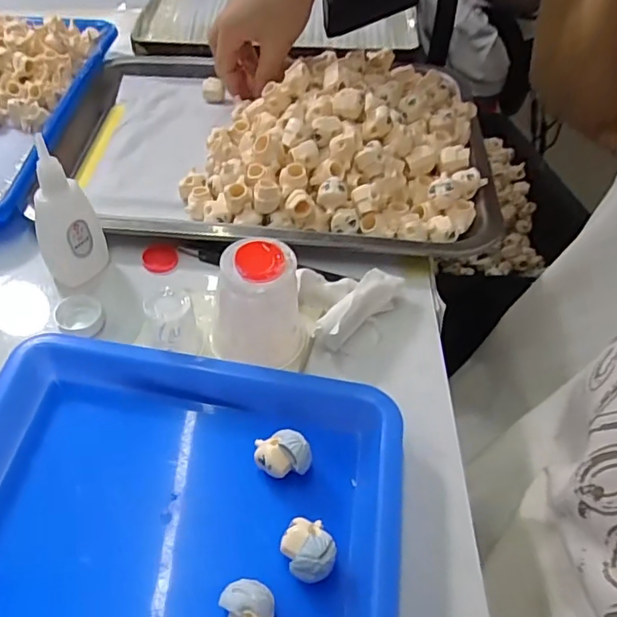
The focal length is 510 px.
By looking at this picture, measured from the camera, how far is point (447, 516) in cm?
27.2

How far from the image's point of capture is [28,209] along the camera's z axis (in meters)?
0.371

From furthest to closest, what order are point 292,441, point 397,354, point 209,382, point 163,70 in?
1. point 163,70
2. point 397,354
3. point 209,382
4. point 292,441

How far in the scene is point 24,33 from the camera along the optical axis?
0.501 metres

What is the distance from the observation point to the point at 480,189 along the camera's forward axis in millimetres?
425

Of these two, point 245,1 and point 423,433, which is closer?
point 423,433

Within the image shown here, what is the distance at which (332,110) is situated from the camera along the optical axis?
41.2 cm

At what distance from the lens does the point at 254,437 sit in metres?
0.272

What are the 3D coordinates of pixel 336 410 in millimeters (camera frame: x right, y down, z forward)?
(12, 57, 279)

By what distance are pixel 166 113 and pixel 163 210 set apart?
13.6 cm

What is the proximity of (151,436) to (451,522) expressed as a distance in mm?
165

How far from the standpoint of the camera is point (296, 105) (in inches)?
16.69

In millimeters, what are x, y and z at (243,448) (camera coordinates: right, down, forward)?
(-37, 77, 267)

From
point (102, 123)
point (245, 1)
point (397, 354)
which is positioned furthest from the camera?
point (102, 123)

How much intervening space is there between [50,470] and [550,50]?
43.3cm

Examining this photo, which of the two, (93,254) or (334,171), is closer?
(93,254)

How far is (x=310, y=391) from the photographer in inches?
11.05

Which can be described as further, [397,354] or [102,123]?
[102,123]

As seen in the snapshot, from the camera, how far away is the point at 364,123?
1.346 feet

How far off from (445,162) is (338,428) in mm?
232

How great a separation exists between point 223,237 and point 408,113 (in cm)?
18.2

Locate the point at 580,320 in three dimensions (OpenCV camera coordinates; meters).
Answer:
(0.174, 0.015, 0.390)

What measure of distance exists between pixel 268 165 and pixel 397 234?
104 millimetres
